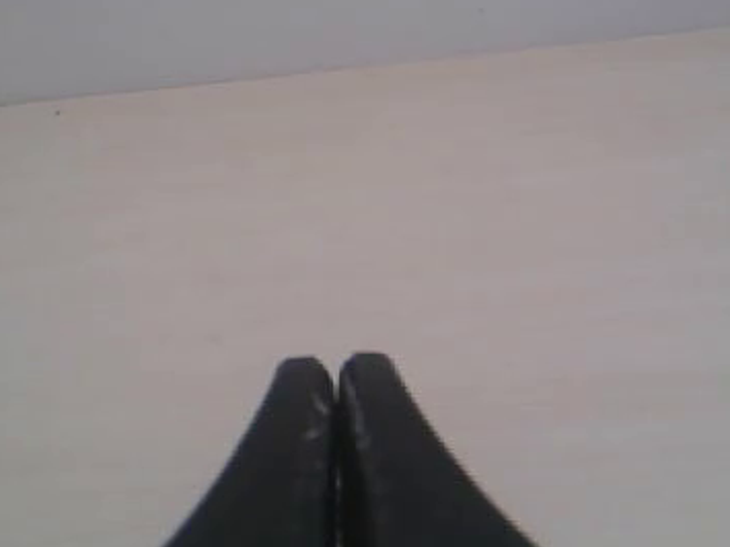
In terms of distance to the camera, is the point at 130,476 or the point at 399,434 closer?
the point at 399,434

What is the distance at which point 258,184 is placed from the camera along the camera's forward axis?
561 mm

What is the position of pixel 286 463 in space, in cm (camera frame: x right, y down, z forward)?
(-0.7, 1.7, 9.4)

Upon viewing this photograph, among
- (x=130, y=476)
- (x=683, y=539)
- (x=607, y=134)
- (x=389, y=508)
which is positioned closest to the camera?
(x=389, y=508)

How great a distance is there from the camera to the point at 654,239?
498mm

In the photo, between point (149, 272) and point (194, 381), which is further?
point (149, 272)

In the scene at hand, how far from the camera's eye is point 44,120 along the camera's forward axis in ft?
2.123

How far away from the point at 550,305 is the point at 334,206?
13.4cm

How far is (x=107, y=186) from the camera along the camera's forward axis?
1.869ft

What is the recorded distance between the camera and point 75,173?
586 millimetres

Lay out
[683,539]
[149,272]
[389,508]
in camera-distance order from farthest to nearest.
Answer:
[149,272]
[683,539]
[389,508]

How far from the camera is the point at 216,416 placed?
417 mm

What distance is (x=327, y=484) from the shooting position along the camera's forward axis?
9.7cm

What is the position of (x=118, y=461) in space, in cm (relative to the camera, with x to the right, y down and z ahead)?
(-9.5, 7.2, 40.0)

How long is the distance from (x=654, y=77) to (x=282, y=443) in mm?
590

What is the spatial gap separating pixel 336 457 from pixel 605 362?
0.346 metres

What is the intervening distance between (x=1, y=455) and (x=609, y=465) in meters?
0.232

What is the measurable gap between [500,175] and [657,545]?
242mm

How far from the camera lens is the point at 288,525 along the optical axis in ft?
0.277

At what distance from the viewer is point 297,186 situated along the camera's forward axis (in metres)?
0.556

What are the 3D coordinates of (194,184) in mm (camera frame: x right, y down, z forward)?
(-96, -50, 566)

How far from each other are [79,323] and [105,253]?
0.179 ft

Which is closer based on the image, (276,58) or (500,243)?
(500,243)
